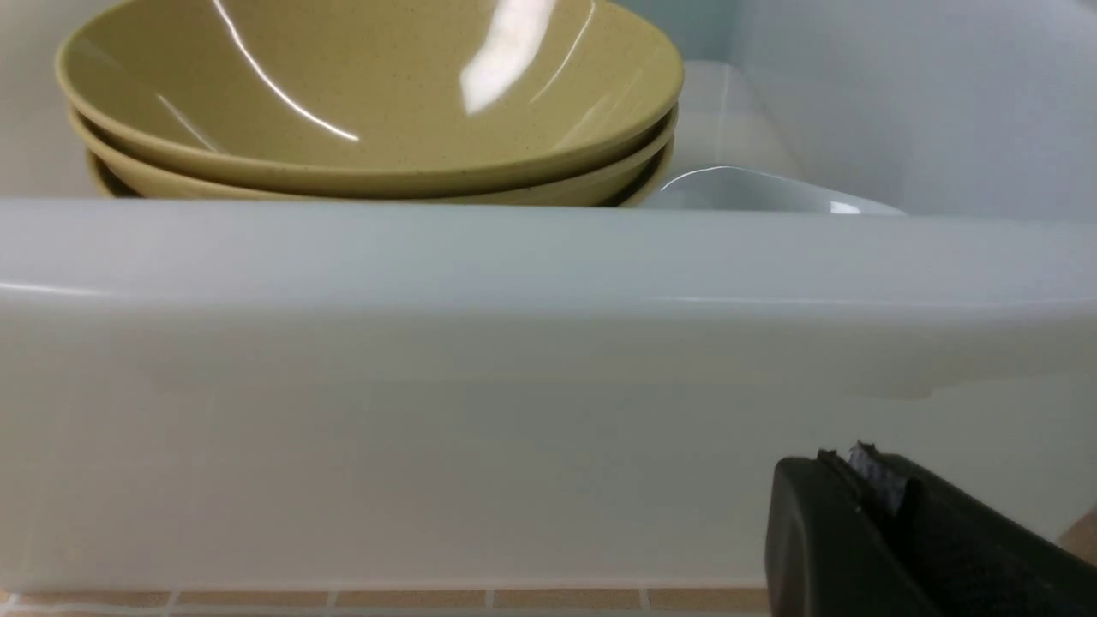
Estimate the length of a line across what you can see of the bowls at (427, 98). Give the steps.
Physical size ≈ 18.9 cm
Endpoints: (69, 98), (677, 98)
Size in the image = 677 − 69 = 608 px
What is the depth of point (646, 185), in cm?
27.7
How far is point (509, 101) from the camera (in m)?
0.367
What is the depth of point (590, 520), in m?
0.210
